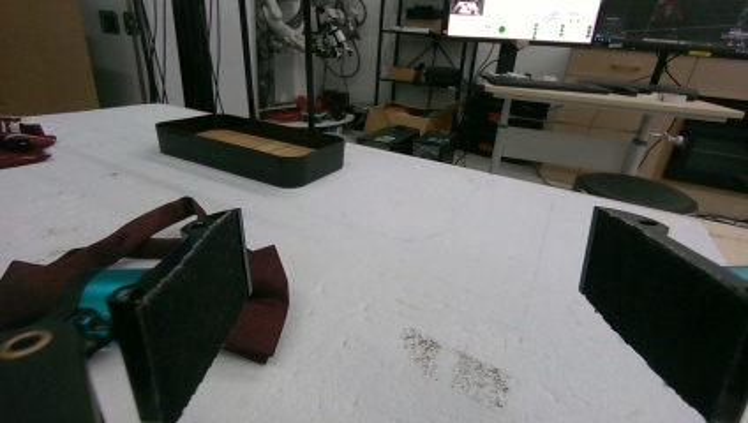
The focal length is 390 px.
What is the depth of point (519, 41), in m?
1.577
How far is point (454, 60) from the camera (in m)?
3.078
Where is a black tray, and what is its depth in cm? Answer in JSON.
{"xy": [290, 171], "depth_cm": 34.9}
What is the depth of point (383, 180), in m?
0.392
